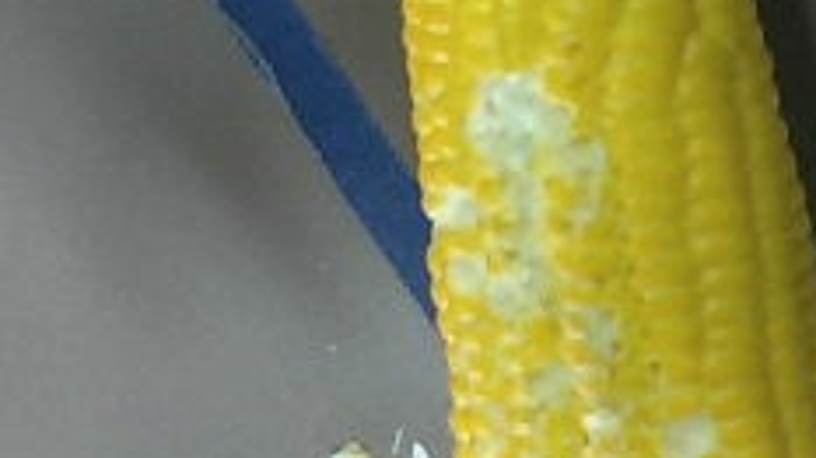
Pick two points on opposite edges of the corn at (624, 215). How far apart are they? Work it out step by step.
True span ~ 4.6 cm
Edges: (433, 250), (795, 185)
Span in the image = sqrt((795 - 433)**2 + (250 - 185)**2) = 368 px
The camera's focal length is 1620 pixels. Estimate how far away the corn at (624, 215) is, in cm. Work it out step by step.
Depth = focal length * true span / span in the image = 1620 * 4.6 / 368 = 20.2 cm
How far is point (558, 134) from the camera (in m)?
0.193
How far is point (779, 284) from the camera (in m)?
0.200
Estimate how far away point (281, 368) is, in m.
0.238
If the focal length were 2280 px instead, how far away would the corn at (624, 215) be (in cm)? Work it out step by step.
Depth = focal length * true span / span in the image = 2280 * 4.6 / 368 = 28.5 cm
